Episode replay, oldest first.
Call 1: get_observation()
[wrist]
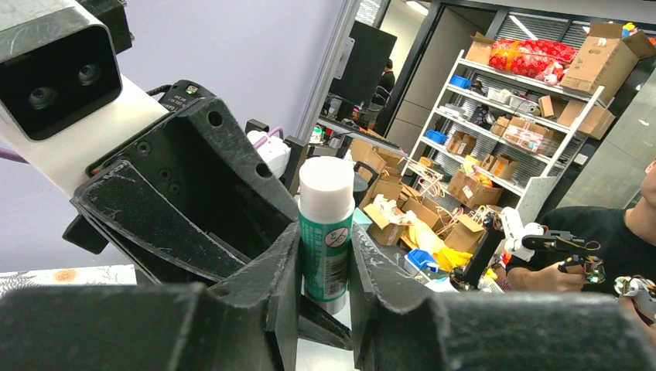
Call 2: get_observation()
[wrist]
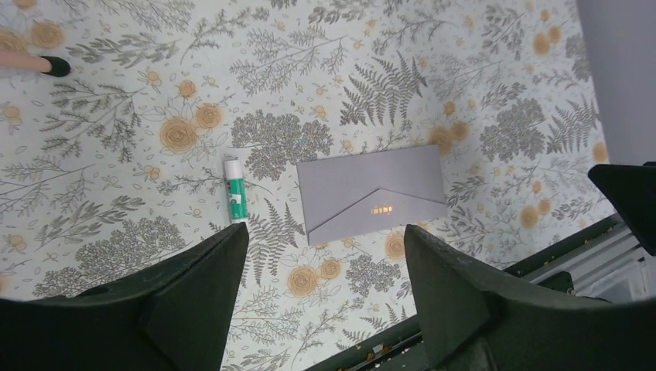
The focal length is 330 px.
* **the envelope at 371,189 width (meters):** 0.110
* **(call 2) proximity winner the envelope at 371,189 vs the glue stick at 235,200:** glue stick
